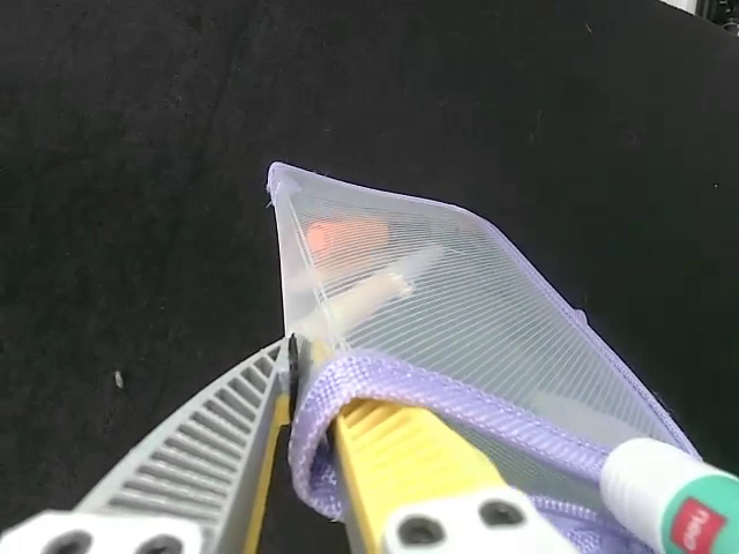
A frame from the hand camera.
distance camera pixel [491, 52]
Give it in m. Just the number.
0.307
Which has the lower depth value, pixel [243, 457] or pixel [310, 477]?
pixel [243, 457]
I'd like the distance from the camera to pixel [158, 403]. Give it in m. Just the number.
0.246
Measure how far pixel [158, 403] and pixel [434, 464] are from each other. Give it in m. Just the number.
0.189
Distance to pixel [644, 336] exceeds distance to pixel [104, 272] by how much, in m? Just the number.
0.052
